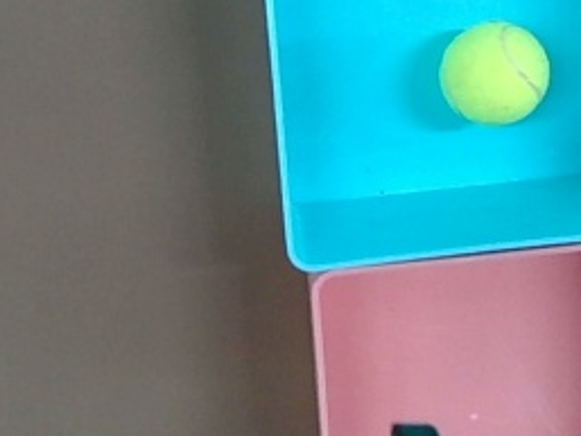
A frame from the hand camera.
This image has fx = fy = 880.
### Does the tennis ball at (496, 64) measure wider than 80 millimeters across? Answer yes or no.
no

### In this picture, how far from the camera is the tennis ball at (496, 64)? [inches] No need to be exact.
That's 21 inches.

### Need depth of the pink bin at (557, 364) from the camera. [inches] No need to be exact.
About 25 inches from the camera.

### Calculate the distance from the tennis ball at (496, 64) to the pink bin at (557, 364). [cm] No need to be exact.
Close to 25 centimeters.

